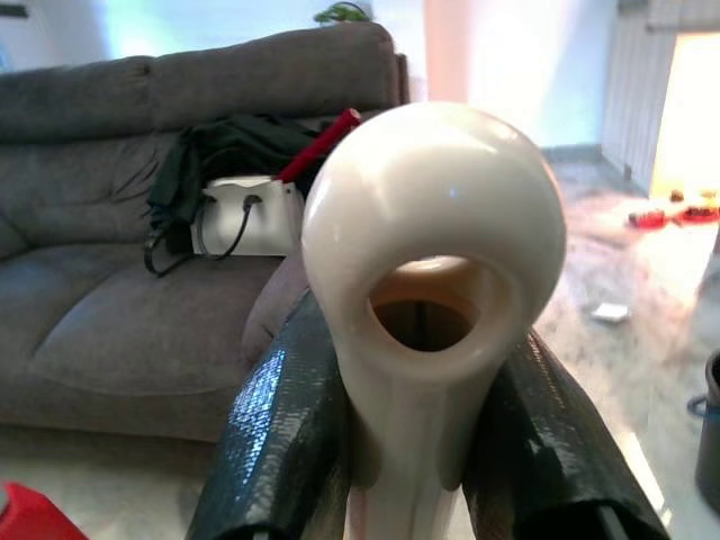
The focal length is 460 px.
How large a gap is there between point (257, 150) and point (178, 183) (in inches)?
7.86

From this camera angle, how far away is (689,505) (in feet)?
2.923

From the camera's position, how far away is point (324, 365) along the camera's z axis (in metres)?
0.067

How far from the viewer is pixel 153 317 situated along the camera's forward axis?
910mm

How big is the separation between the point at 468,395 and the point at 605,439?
0.021 m

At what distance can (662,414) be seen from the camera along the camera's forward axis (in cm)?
108.5

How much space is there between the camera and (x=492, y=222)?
55 millimetres

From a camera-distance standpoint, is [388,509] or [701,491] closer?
[388,509]

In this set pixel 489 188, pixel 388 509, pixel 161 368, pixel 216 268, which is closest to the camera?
pixel 489 188

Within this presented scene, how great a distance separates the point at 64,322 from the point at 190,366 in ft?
1.103

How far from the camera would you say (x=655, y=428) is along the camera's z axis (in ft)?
3.448

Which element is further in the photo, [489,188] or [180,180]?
[180,180]

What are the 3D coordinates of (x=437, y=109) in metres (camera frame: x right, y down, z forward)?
(0.010, -0.021, 0.060)

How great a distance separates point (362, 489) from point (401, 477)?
1.0 cm

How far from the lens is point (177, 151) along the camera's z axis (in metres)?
1.053

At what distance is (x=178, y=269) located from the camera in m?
1.053

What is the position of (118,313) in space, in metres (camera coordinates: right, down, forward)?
(-0.503, 0.092, 0.936)

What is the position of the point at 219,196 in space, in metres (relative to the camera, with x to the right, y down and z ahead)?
(-0.336, -0.170, 1.069)

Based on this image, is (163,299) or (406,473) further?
(163,299)

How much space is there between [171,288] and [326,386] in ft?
3.274

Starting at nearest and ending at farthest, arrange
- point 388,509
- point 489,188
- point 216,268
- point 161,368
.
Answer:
1. point 489,188
2. point 388,509
3. point 161,368
4. point 216,268

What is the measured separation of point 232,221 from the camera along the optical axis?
3.514 ft
